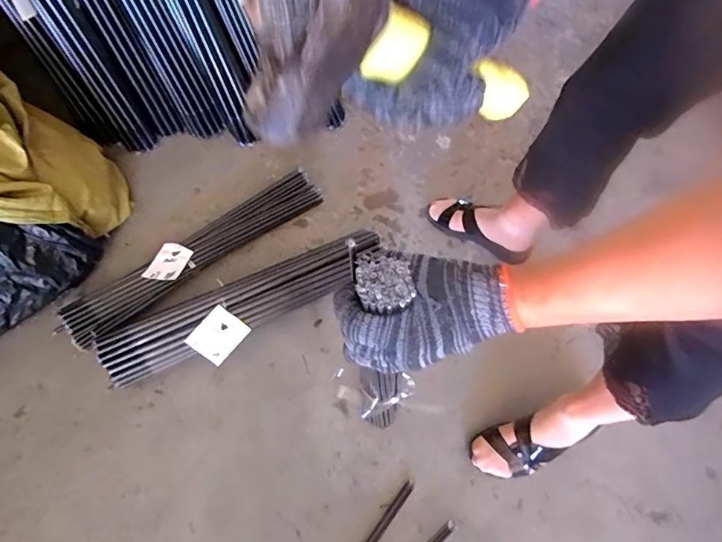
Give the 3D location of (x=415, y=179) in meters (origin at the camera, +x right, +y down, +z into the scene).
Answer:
(0.128, -0.216, 1.085)

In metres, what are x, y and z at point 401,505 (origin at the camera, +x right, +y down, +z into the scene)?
(0.067, 0.394, 0.775)

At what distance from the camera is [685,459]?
0.812 meters

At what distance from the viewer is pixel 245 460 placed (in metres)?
0.796

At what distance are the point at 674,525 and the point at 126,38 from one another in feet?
4.584

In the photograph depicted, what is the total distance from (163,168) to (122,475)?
0.677m

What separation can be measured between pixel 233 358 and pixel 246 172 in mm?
464

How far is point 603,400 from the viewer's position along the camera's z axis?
0.669 metres

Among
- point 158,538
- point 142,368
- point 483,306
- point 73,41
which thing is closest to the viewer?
point 483,306

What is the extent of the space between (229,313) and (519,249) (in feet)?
1.936

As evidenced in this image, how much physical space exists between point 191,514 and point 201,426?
14.1cm

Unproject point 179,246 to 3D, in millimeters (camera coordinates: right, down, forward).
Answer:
(-376, -50, 945)

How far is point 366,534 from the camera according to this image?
75.4 cm

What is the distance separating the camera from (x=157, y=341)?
82.4cm

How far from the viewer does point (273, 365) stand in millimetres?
889

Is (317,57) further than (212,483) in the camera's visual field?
No

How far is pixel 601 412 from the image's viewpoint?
673 millimetres

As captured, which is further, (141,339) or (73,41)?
(73,41)

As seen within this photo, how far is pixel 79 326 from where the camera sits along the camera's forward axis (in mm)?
868

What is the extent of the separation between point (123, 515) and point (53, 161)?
660mm

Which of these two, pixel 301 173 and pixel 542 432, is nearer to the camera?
pixel 542 432

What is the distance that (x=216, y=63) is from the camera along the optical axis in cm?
104.6

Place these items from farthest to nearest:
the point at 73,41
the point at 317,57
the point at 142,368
the point at 73,41 > the point at 142,368 > the point at 317,57
